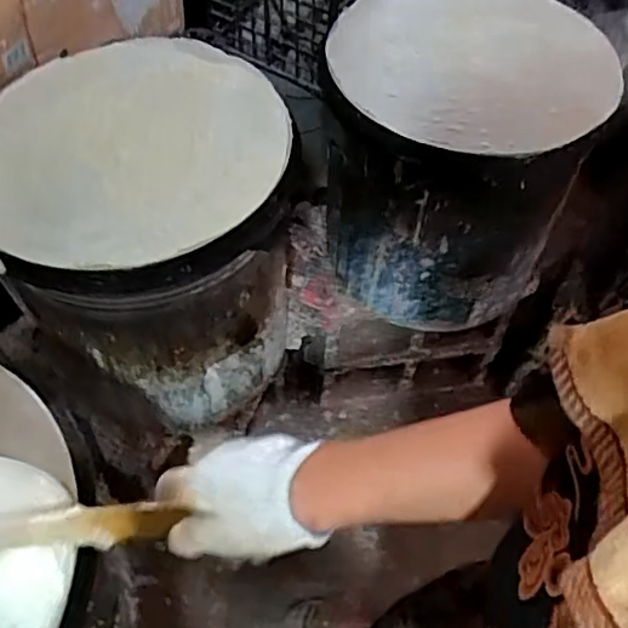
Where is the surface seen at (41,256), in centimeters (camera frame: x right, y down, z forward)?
(-27.7, -5.9, 67.8)

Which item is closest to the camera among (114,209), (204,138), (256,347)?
(114,209)

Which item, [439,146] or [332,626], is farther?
[332,626]

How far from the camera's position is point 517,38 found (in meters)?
0.886

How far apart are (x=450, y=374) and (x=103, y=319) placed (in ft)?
2.876

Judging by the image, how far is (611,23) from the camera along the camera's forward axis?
1108mm

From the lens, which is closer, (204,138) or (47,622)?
(47,622)

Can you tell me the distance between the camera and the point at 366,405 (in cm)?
146.8

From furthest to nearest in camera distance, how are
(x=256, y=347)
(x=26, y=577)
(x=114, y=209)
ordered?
(x=256, y=347)
(x=114, y=209)
(x=26, y=577)

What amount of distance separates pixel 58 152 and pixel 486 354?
96.2cm

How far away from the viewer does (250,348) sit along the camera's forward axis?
0.902 meters

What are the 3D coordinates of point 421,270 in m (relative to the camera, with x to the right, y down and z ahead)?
(0.156, -0.063, 0.989)

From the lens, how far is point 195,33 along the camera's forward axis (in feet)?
3.577

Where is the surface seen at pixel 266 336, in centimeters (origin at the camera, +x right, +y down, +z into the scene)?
(-6.7, 3.1, 94.8)

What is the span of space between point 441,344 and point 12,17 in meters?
0.908

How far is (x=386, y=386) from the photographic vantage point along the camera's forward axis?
4.788ft

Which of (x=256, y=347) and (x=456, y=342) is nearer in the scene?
(x=256, y=347)

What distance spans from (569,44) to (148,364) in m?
0.681

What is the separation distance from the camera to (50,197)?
711 mm

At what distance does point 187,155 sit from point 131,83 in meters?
0.141

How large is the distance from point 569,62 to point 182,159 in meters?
0.511

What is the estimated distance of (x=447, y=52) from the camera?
86.7cm

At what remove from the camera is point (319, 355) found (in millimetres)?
1288
